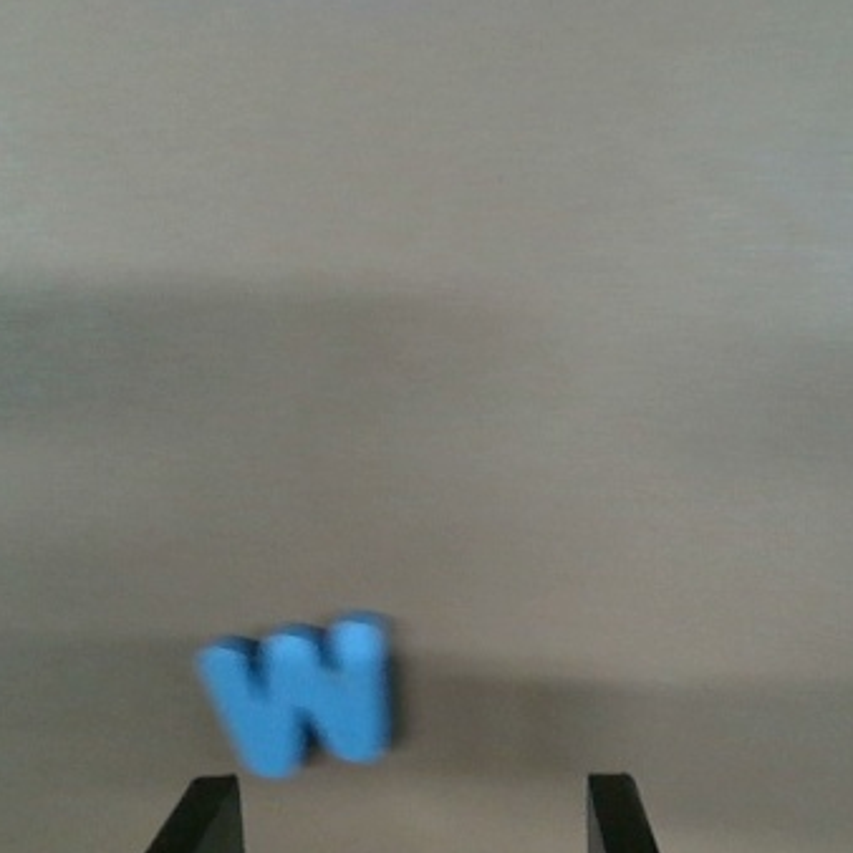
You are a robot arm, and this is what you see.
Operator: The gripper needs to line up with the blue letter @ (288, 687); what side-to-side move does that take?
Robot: left: 3 centimetres
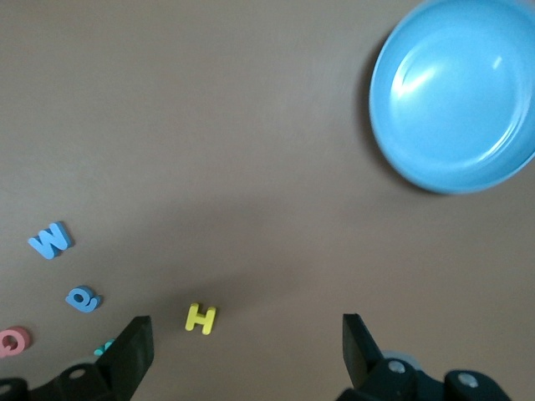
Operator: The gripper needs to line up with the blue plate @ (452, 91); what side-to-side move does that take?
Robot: right: 21 centimetres
